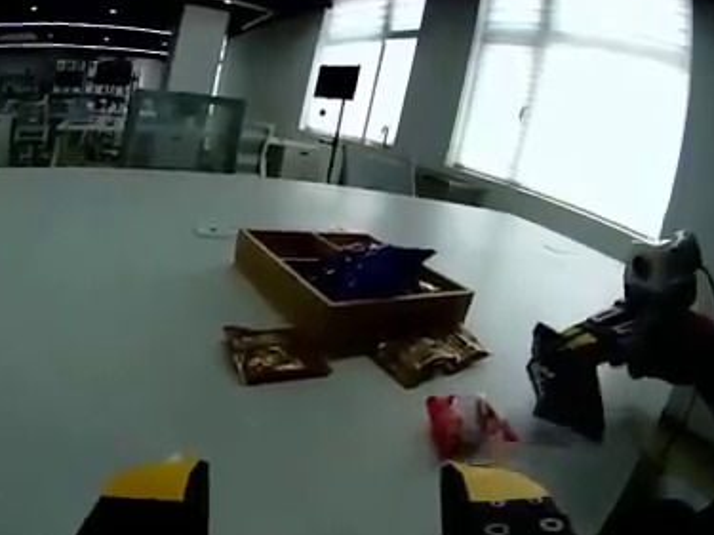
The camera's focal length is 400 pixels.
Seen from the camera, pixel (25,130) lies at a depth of 134 in.
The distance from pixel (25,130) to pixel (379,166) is 178 in.
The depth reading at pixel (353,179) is 69 in.
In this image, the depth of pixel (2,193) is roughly 21 in.
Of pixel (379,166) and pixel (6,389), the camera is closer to pixel (6,389).
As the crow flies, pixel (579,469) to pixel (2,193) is 37 in.
